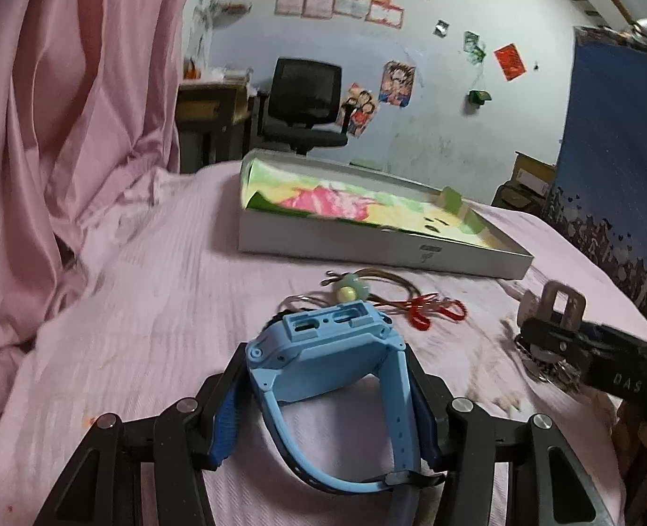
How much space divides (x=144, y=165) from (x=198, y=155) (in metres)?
1.324

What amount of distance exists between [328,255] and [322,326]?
14.8 cm

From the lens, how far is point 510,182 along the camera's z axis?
1511mm

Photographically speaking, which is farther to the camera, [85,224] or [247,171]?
[85,224]

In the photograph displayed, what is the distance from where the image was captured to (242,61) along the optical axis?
162.8cm

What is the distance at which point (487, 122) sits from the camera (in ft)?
6.853

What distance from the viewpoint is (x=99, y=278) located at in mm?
166

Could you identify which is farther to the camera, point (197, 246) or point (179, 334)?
point (197, 246)

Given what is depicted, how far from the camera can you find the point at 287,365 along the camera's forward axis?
0.080m

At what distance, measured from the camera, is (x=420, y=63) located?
70.62 inches

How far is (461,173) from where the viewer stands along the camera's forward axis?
2326 millimetres

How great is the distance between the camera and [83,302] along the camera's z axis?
5.58 inches

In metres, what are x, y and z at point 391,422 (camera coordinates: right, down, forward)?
(0.022, 0.052, 0.083)

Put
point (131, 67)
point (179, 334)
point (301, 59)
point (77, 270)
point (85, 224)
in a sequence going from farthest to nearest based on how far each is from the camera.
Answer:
point (301, 59) > point (131, 67) > point (85, 224) > point (77, 270) > point (179, 334)

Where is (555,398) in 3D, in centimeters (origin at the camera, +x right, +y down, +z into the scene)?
(16.7, 9.5, 13.9)

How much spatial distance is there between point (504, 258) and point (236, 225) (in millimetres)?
284

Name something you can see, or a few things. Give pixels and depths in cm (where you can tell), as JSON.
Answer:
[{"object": "light blue watch", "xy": [329, 357], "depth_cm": 8.3}, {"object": "pink curtain", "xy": [47, 135]}, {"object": "clip", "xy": [560, 305]}]

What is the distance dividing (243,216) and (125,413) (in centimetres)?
15.1
